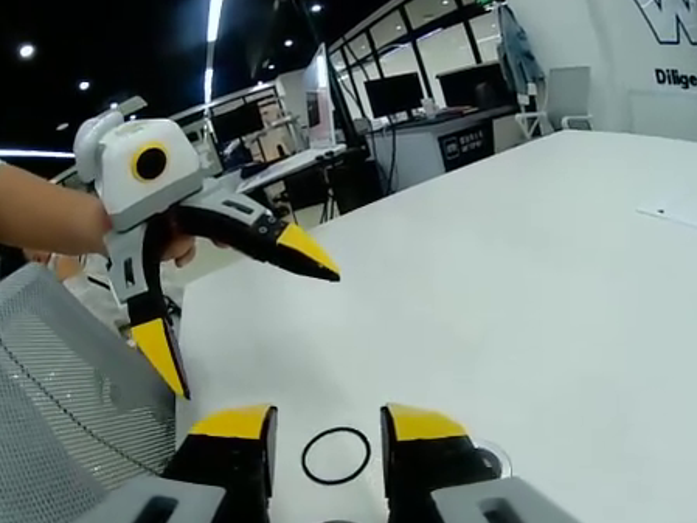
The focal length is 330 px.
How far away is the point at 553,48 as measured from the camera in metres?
1.519

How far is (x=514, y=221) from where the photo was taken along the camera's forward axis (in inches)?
15.77

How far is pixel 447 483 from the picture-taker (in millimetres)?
60

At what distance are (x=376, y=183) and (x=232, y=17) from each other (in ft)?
8.021

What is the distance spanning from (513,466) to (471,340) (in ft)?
0.375

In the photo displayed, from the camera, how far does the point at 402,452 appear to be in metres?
0.074

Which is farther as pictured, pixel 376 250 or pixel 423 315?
pixel 376 250

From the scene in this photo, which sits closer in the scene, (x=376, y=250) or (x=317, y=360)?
(x=317, y=360)

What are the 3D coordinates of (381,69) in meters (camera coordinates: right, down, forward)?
(0.493, -2.609, 3.913)

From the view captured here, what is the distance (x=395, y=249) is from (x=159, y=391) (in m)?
0.331

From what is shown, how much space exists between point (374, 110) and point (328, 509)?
255.1cm

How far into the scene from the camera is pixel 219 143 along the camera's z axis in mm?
2986

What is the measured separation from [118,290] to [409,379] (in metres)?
0.206

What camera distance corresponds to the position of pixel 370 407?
0.692 feet

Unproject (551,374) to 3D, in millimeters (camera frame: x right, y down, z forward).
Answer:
(138, 76, 181)

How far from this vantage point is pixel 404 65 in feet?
11.787

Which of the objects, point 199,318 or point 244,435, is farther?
point 199,318

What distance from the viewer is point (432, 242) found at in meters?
0.414

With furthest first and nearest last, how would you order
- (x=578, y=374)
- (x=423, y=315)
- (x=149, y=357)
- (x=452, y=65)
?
(x=452, y=65)
(x=423, y=315)
(x=578, y=374)
(x=149, y=357)

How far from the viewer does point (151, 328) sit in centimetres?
15.6

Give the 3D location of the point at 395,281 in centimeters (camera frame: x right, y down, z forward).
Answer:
(5.1, 2.2, 35.6)

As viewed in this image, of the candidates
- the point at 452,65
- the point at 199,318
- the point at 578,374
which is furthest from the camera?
the point at 452,65

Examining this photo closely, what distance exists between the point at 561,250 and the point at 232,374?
1.181 feet
